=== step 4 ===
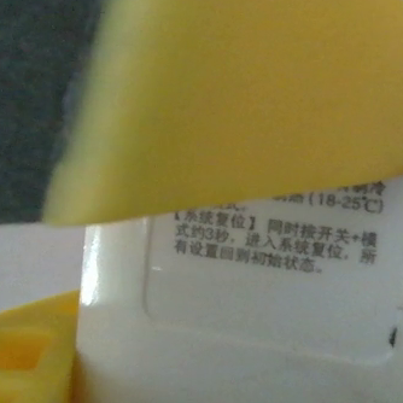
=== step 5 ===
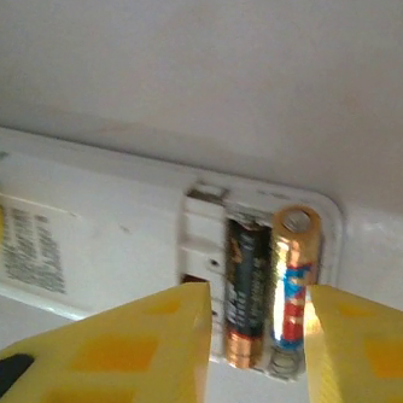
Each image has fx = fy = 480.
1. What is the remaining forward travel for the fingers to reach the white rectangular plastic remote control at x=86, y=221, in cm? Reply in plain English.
2.6 cm ahead.
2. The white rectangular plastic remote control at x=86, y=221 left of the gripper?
Yes
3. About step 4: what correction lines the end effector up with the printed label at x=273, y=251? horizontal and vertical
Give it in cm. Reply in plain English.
0.1 cm right and 3.4 cm up should do it.
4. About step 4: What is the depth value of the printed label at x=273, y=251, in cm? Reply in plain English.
Estimated at 5.7 cm.
